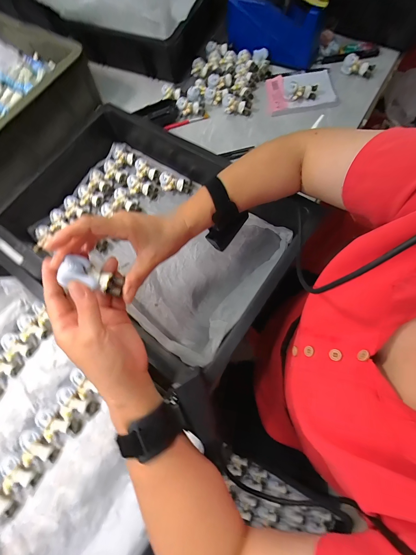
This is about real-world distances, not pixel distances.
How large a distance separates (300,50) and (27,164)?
601mm

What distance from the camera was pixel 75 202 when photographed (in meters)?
0.468

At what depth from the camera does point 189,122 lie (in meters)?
0.531

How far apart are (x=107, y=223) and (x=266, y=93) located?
0.478 meters

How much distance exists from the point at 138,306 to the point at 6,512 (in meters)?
0.305

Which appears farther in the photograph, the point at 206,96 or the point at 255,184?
the point at 206,96

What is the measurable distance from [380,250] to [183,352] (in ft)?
0.878

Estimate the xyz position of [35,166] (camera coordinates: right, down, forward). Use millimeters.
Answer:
(-356, -229, 504)

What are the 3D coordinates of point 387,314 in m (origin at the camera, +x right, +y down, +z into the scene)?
(0.157, 0.032, 0.214)

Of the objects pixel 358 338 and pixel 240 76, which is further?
pixel 240 76

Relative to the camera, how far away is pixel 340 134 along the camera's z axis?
0.947 ft

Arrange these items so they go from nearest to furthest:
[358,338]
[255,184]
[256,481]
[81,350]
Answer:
[81,350] → [358,338] → [255,184] → [256,481]

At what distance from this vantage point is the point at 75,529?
30.1cm

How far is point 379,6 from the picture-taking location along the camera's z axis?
0.415m

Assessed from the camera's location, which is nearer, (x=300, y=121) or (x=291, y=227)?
(x=291, y=227)

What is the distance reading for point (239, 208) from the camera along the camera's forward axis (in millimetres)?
336

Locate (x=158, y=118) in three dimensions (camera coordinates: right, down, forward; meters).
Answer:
(-0.110, -0.351, 0.541)

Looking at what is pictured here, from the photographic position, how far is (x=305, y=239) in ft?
1.120

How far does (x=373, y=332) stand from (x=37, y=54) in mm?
788

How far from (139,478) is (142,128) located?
0.498 meters

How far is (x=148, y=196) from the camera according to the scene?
485 mm

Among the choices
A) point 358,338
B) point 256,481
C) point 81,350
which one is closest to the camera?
point 81,350

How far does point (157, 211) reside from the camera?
18.59 inches
